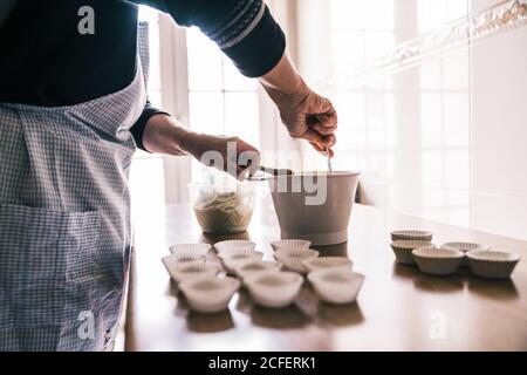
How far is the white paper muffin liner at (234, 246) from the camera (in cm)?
74.4
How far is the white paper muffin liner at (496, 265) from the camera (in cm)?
57.4
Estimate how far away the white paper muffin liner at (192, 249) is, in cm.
72.7
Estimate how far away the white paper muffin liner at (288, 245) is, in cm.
72.8
